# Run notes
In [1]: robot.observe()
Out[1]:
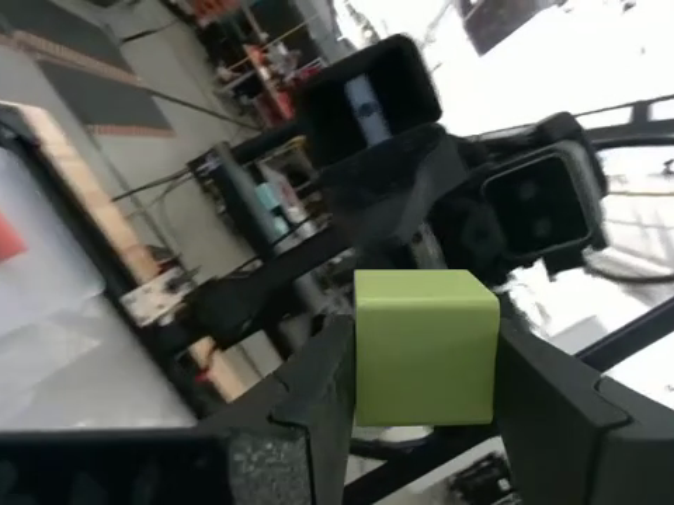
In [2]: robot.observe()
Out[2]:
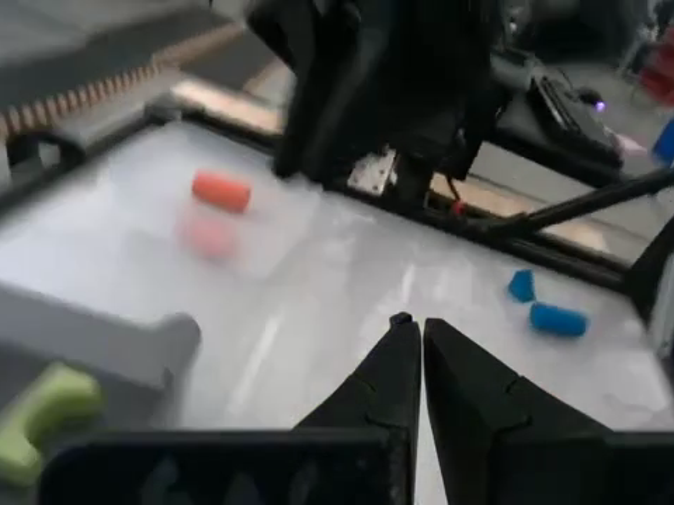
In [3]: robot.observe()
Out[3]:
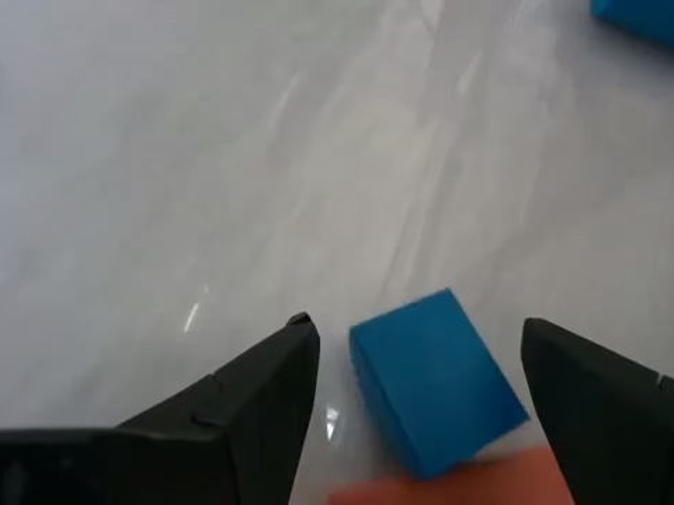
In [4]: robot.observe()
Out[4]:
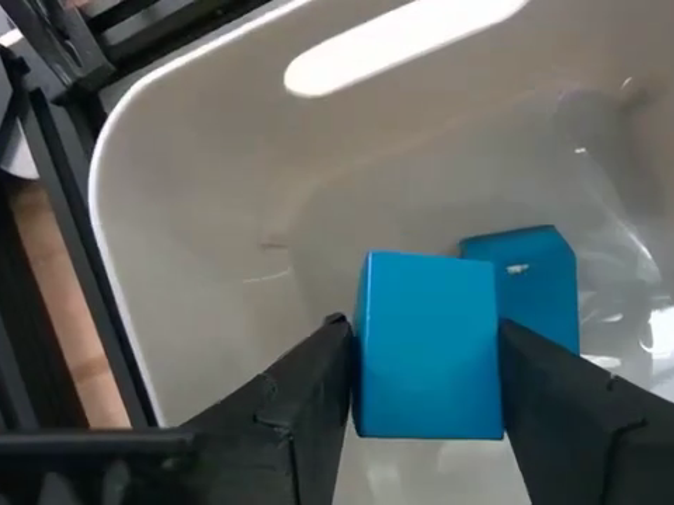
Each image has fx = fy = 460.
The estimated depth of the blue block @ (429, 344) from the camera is 0.1 m.
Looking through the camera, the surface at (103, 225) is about 0.1 m away.
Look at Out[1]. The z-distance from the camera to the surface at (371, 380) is 0.1 m.
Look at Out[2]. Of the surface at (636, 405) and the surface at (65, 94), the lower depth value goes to the surface at (636, 405).
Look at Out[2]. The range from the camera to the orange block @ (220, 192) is 0.5 m.
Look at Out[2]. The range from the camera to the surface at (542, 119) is 0.9 m.
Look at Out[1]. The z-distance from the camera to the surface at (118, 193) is 2.6 m.
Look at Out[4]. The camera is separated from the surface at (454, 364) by 0.1 m.
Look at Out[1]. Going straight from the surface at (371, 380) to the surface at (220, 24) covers 6.0 m.
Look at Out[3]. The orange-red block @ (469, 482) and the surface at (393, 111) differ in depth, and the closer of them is the orange-red block @ (469, 482).
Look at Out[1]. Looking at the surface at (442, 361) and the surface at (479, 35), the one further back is the surface at (479, 35).
